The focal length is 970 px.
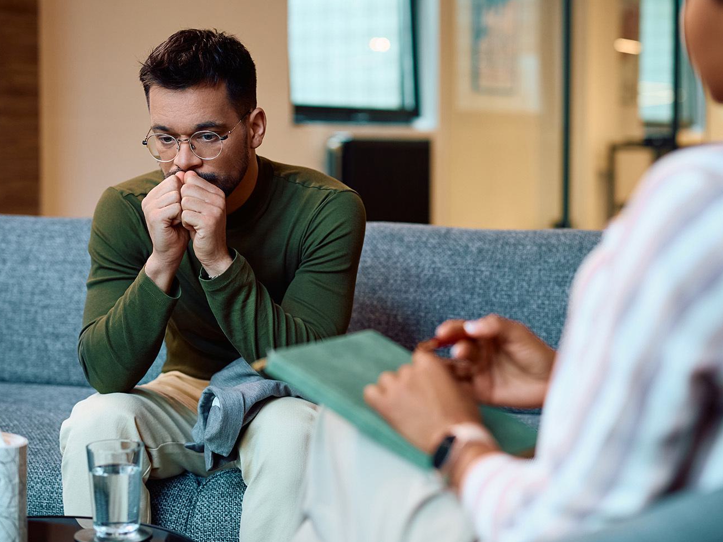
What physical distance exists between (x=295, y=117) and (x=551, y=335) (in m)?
3.42

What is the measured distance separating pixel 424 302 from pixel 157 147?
2.26ft

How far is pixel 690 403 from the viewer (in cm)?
62

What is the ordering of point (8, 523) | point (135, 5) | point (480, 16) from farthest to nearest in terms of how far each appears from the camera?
point (480, 16), point (135, 5), point (8, 523)

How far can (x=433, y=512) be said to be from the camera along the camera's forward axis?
0.85 metres

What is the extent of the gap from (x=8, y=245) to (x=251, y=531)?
1.31 metres

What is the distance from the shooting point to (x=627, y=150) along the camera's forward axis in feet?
23.1

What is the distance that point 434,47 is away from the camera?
5.85 meters

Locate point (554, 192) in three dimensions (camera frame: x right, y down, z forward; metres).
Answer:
(1.44, -0.59, 7.20)

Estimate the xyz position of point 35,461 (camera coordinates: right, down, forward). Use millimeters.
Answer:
(-585, 342, 1757)

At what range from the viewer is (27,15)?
3.52 m

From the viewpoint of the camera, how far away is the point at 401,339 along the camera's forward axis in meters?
2.11

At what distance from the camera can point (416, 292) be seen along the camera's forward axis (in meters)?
2.12

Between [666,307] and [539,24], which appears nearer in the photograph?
[666,307]

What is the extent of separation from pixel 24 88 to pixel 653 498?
3.32 meters

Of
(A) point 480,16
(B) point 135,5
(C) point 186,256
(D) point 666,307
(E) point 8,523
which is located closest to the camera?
(D) point 666,307

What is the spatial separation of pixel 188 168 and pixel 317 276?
0.30m

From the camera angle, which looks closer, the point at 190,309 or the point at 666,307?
the point at 666,307

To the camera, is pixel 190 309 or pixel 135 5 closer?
pixel 190 309

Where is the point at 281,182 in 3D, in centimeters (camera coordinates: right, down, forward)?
(-15, -17, 183)

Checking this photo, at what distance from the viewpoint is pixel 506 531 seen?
2.34 ft

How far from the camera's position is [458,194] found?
6275 mm

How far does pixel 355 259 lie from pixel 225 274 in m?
0.29
